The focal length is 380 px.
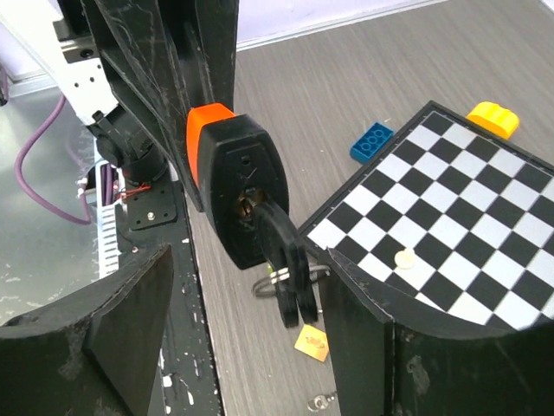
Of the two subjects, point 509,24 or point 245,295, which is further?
point 509,24

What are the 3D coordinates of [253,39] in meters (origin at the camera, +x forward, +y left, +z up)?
(0.716, 0.047, 0.324)

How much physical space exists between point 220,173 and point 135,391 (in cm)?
6.3

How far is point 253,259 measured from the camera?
0.392 ft

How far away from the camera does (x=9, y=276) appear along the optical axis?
49.1cm

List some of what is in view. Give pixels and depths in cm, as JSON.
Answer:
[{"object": "padlock", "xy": [238, 185], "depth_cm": 10.5}, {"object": "black key", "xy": [301, 274], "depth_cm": 9.4}]

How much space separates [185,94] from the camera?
13.6cm

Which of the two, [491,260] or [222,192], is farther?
[491,260]

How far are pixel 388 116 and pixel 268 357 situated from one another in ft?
1.327

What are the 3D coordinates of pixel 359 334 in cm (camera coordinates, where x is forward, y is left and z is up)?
(9.1, -2.0, -3.1)

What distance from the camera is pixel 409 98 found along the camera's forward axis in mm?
619

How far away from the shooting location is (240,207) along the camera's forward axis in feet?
0.358

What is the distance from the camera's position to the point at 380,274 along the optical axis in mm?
459

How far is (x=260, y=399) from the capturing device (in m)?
0.415

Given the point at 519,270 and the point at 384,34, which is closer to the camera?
the point at 519,270

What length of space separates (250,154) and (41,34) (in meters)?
0.399

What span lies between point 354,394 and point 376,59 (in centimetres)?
66.8

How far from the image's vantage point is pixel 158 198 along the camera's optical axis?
1.761 feet
